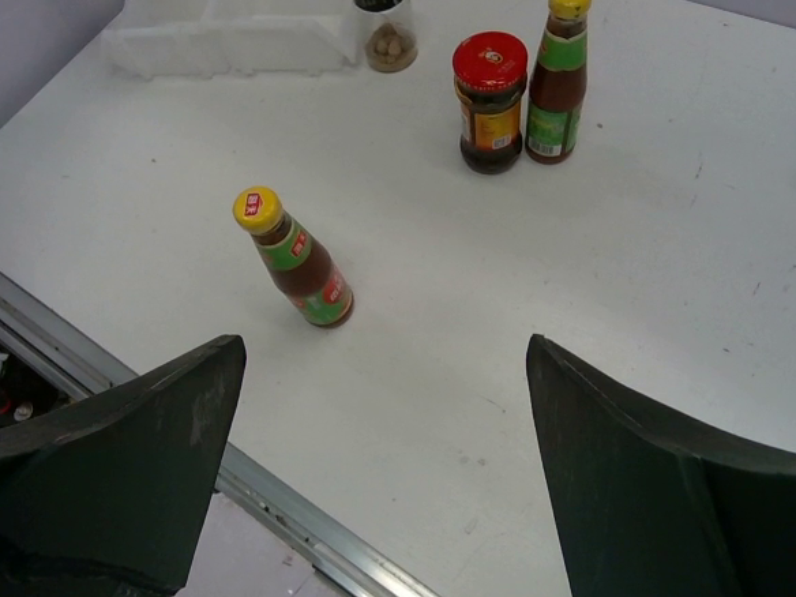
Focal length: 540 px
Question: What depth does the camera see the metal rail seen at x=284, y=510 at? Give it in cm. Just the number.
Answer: 46.7

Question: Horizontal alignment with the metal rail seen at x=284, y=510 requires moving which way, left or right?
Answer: left

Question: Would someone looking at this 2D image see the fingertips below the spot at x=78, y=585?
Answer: no

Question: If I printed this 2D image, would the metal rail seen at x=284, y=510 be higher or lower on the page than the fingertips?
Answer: lower

